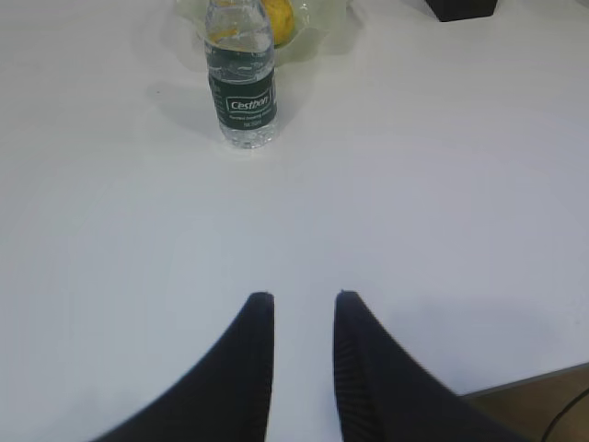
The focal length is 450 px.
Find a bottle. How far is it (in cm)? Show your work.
Position in the image: (240, 40)
Endpoints: (209, 75), (273, 72)
Size in the image = sqrt((273 - 209)**2 + (75 - 72)**2) = 64 px
Real size ~ 5.7 cm
Distance = focal length * real size / size in the image = 450 * 5.7 / 64 = 40.1 cm
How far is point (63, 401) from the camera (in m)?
0.318
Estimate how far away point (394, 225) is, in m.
0.401
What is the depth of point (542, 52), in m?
0.547
